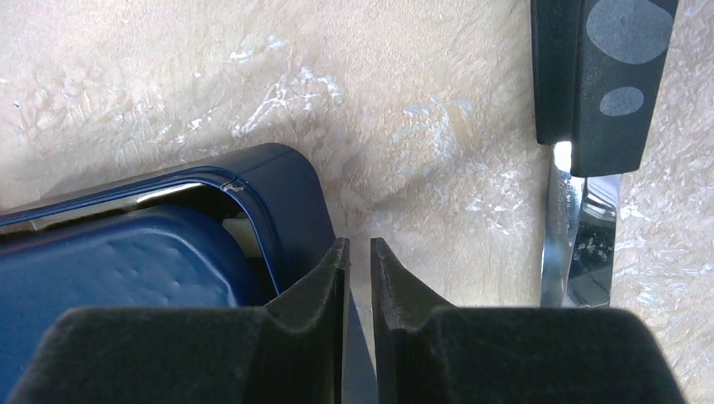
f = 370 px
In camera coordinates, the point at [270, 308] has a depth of 0.080 metres.
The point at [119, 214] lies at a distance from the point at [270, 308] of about 0.077 metres.
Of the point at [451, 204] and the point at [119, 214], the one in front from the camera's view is the point at [119, 214].
